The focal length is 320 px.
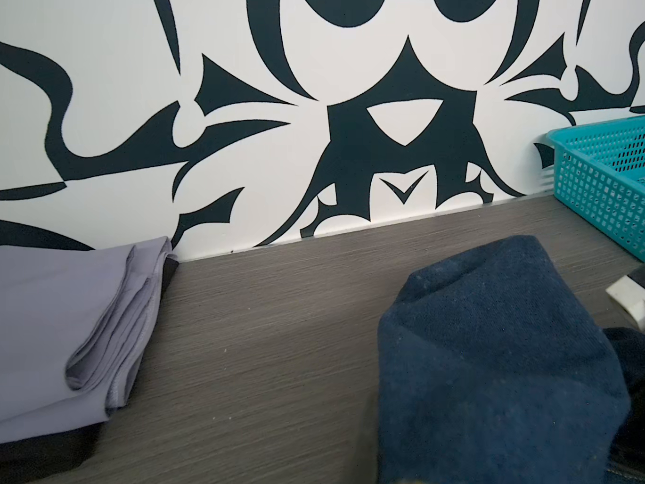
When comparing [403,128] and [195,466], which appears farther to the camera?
[403,128]

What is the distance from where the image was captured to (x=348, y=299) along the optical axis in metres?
0.40

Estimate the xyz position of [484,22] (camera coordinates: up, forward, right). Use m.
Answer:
(0.283, 0.395, 0.222)

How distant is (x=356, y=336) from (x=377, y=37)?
0.35 m

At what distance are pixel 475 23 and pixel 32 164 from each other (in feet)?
1.89

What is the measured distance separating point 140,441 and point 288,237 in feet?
0.99

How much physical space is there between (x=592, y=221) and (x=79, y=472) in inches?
26.50

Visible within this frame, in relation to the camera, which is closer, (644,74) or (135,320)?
(135,320)

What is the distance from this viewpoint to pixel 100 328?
35.2 centimetres

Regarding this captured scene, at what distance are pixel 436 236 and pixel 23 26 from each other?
0.51 m

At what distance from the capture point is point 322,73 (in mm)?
415

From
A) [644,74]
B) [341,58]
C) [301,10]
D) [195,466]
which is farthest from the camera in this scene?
[644,74]

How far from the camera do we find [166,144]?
0.45 metres

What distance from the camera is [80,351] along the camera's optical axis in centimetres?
32.3

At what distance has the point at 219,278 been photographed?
0.47 m

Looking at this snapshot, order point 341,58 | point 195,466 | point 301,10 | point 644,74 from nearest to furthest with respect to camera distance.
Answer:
point 195,466 < point 301,10 < point 341,58 < point 644,74

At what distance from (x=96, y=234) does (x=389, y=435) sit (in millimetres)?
533

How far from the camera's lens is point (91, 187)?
1.519ft

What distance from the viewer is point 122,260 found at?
0.41 meters

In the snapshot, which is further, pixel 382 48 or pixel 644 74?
pixel 644 74

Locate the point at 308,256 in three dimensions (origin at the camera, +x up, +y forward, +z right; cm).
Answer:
(-1.8, 47.5, -1.5)

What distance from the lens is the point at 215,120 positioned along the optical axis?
43.3 cm

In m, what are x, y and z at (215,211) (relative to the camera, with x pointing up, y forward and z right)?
(0.043, 0.503, -0.151)
